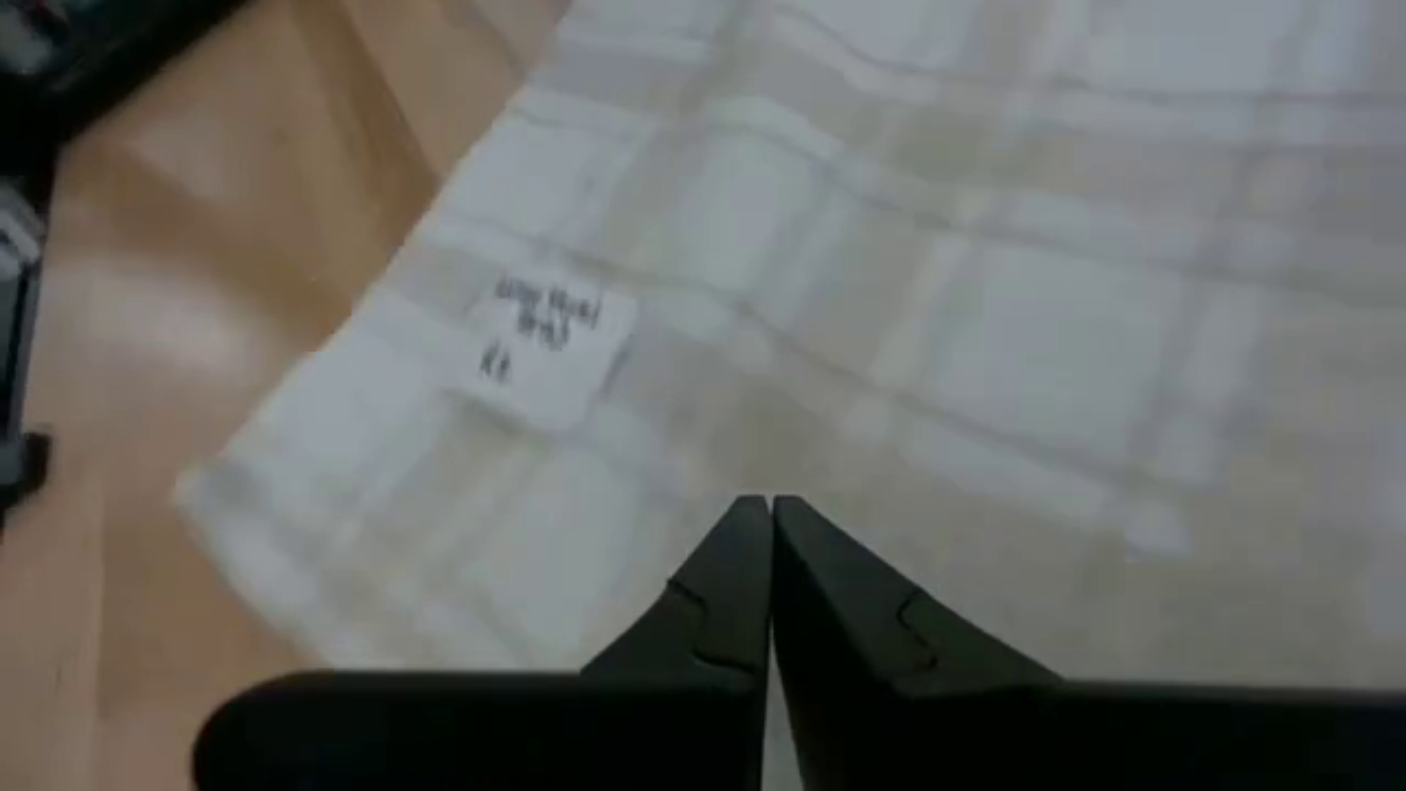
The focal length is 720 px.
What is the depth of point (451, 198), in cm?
22.4
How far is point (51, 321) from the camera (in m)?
0.306
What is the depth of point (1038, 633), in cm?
10.7
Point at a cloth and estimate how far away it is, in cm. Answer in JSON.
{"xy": [998, 229], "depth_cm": 14.2}
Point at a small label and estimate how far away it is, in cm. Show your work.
Location: (554, 321)
Opposite edges: (506, 410), (572, 276)
Size in the image = sqrt((572 - 506)^2 + (410 - 276)^2) = 149 px
Physical size: about 3.9 cm
Depth = focal length * physical size / size in the image = 720 * 3.9 / 149 = 18.8 cm
